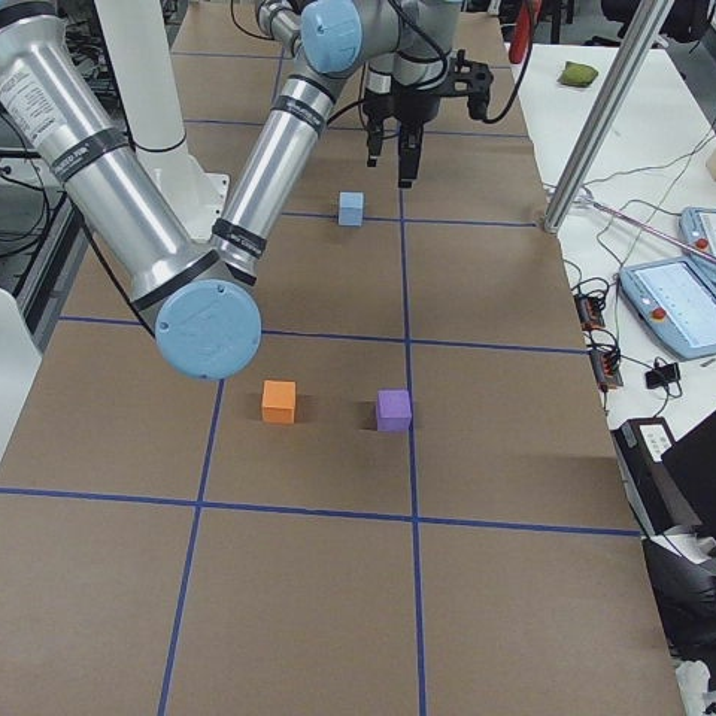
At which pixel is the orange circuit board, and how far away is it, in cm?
(606, 363), 127.6 cm
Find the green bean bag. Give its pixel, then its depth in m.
(579, 75), 2.015 m
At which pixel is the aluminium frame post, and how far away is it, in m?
(646, 23), 1.014 m
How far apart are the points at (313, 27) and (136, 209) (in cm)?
28.3
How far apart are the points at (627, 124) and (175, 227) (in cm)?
189.5
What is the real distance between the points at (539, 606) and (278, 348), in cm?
69.1
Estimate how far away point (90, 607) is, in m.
0.917
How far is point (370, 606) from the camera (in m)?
0.919
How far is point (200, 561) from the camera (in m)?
0.960
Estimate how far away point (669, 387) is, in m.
1.266
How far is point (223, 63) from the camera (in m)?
1.908
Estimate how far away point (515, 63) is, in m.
2.084
